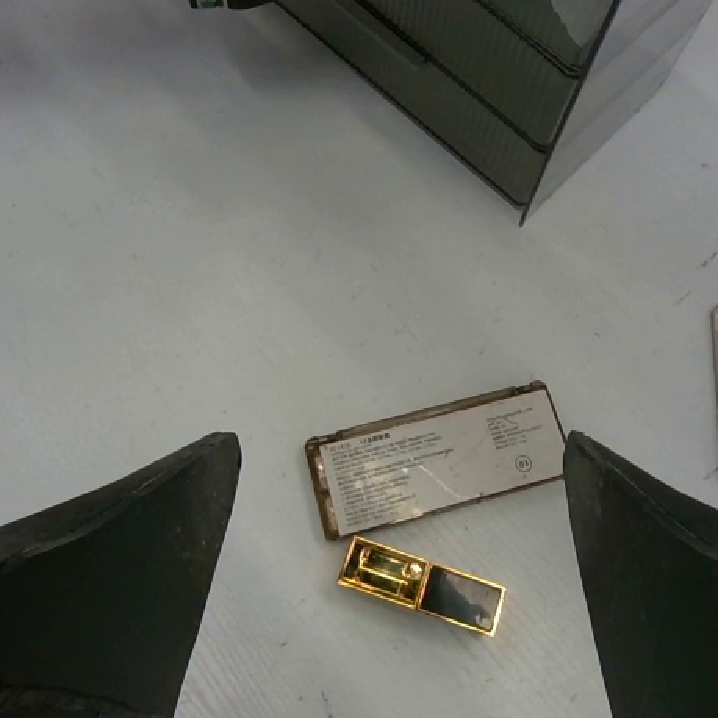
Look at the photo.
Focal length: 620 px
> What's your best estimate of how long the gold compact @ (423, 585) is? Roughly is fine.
3 in
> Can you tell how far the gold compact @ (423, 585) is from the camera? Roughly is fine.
11 in
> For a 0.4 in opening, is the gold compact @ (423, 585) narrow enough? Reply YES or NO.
NO
